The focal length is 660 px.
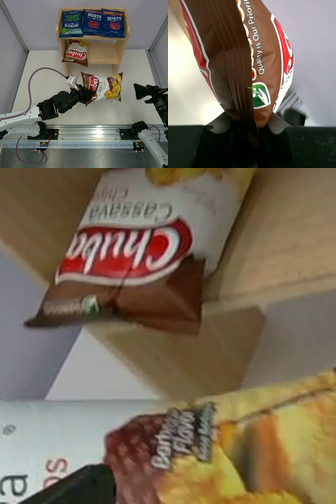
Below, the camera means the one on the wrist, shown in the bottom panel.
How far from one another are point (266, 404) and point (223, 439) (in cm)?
2.6

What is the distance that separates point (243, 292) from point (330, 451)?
27.5 centimetres

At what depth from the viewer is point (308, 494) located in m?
0.270

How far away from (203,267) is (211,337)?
0.236 meters

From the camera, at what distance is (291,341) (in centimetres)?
80.6

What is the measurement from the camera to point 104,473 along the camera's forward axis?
14.9 centimetres

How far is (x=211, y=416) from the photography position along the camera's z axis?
0.294 m

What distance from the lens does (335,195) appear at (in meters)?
0.547

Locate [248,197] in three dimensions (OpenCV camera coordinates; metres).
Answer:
(0.078, -0.132, 0.638)

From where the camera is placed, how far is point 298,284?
50.0 centimetres

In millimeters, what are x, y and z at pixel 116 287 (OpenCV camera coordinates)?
(-40, -38, 558)

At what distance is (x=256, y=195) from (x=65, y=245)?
0.601 ft

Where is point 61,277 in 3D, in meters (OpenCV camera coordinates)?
(-0.089, -0.049, 0.601)

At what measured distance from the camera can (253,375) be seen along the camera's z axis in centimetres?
80.7

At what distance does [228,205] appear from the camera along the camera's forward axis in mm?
586

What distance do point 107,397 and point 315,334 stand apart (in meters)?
0.342

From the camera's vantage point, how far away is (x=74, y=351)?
1.143 m
